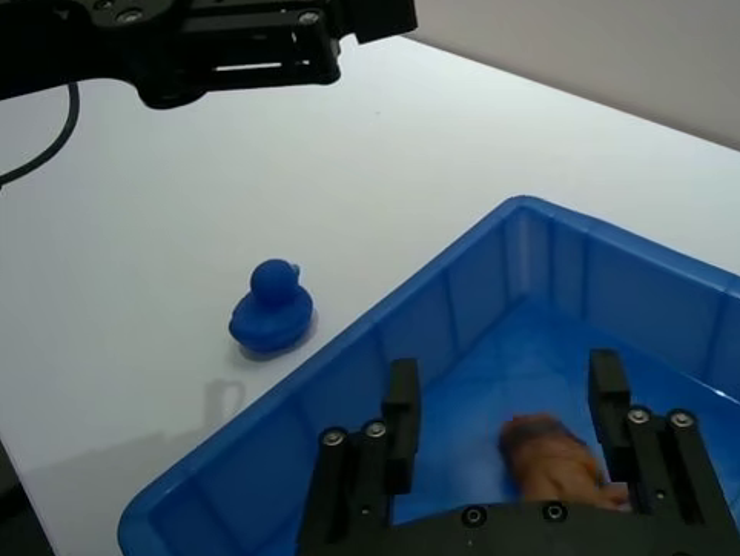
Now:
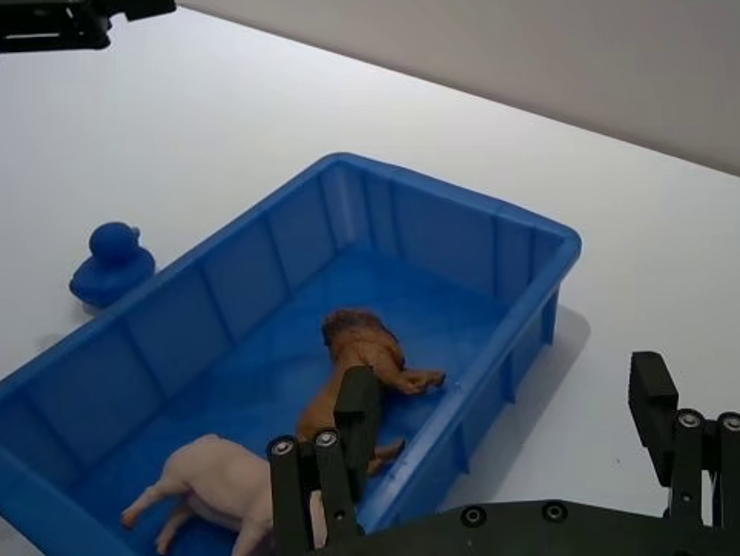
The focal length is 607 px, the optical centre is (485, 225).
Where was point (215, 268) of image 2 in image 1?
[391, 331]
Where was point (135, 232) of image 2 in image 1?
[295, 270]
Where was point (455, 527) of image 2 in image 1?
on the gripper
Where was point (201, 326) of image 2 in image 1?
[371, 395]
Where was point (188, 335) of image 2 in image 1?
[357, 406]
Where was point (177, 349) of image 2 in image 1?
[345, 422]
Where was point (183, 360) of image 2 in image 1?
hidden
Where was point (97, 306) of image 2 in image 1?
[255, 351]
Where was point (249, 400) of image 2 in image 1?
[419, 486]
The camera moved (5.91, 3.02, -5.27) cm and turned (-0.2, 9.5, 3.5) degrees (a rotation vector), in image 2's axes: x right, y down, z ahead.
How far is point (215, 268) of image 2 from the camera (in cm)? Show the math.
Match in image 1: (391, 331)
Lens distortion: small
Without the rotation = (391, 331) rotated by (0.2, -9.5, -3.5) degrees = (291, 342)
Parallax in x = 291 - 215 = 76 px
Pixels from centre = 291 - 485 = -194 px
Depth = (focal length * move right - pixels from centre * move ahead) / parallax = (607 * 5.91 - (-194) * (-5.27)) / 76 = (3587.37 - 1022.38) / 76 = 2564.99 / 76 = 33.7 cm
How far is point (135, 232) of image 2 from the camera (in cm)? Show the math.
Match in image 1: (295, 270)
Lens distortion: small
Without the rotation = (295, 270) rotated by (0.2, -9.5, -3.5) degrees = (181, 286)
Parallax in y = 286 - 232 = 54 px
Pixels from centre = 286 - 225 = 61 px
Depth = (focal length * move down - pixels from centre * move ahead) / parallax = (607 * 3.02 - 61 * (-5.27)) / 54 = (1833.14 - (-321.47)) / 54 = 2154.61 / 54 = 39.9 cm
